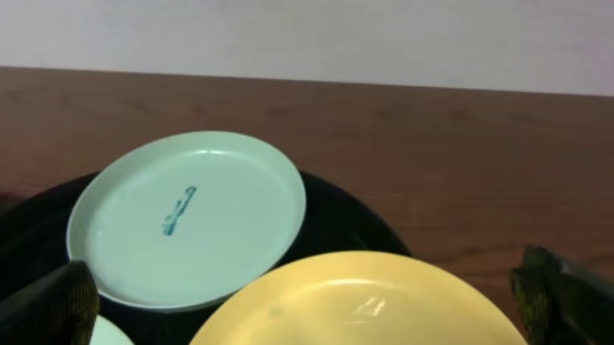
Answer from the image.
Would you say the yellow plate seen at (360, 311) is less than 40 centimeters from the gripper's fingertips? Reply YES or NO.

YES

